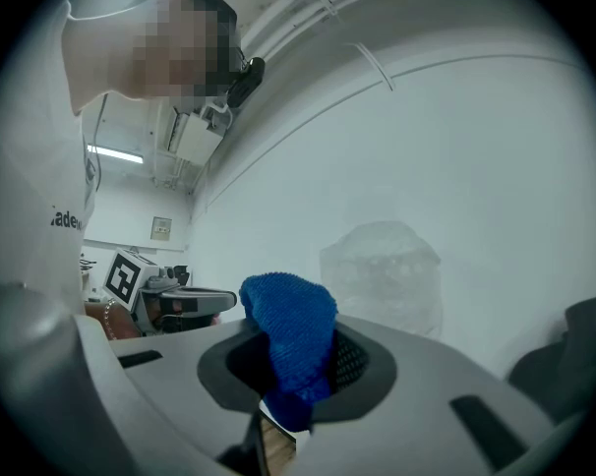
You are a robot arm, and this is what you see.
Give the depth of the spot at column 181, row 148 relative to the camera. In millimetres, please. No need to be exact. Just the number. 1530
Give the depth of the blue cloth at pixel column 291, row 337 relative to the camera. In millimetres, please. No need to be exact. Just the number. 65
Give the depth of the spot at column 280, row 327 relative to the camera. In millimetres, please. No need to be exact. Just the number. 67
